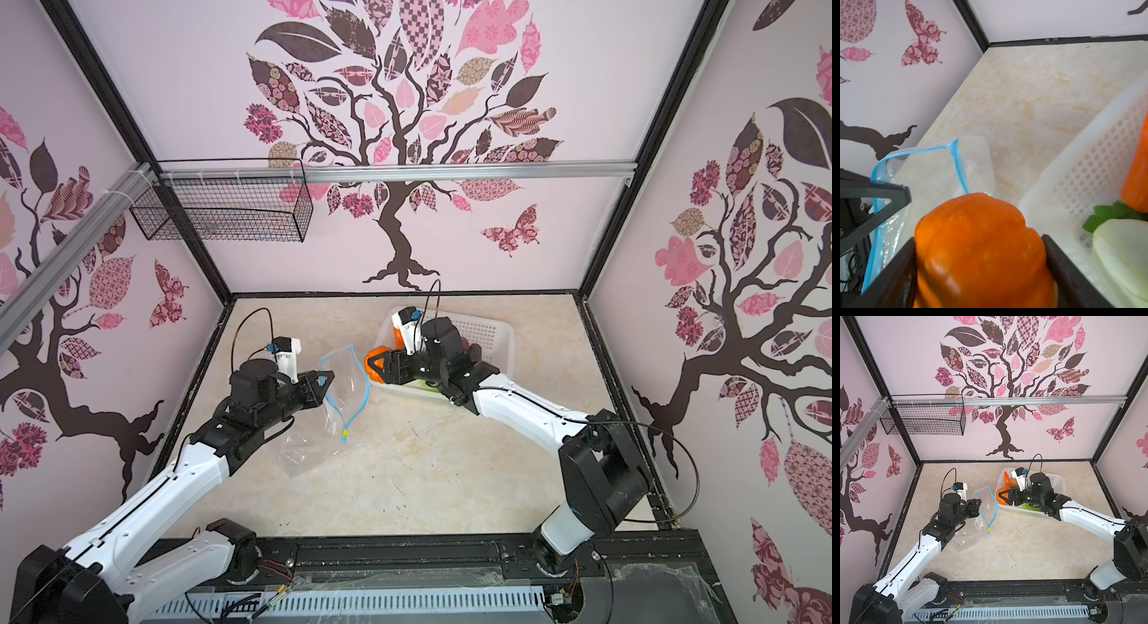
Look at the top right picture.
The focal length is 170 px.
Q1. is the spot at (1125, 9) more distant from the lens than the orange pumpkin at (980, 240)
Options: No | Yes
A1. Yes

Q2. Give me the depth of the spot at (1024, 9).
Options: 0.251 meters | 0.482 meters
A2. 0.482 meters

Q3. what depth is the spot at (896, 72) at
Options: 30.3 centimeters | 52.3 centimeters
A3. 52.3 centimeters

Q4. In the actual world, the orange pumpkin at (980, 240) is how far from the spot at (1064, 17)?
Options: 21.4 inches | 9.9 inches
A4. 21.4 inches

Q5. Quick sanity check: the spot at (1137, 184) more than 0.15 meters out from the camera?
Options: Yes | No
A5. Yes

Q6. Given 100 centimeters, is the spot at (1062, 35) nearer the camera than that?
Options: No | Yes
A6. Yes

